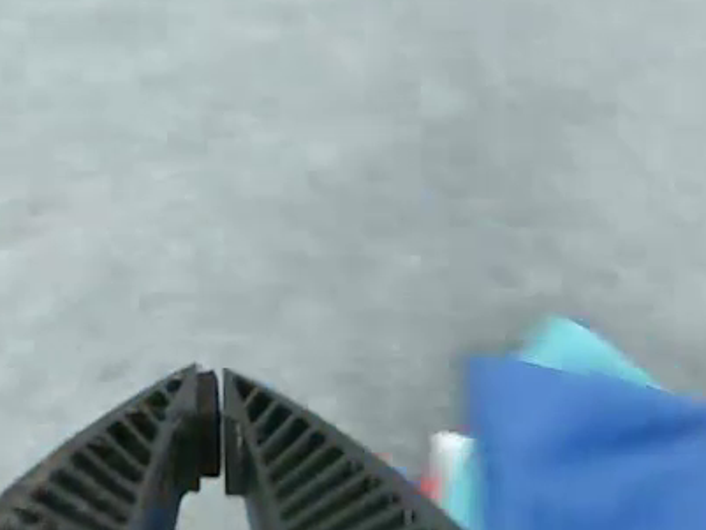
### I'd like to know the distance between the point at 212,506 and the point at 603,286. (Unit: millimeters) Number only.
190

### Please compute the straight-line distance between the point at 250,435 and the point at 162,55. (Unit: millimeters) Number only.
282

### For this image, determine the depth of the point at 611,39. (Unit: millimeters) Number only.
378

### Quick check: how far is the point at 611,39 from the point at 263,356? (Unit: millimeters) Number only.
214

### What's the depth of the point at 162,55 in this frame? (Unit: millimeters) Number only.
356

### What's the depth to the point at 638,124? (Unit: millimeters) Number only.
372

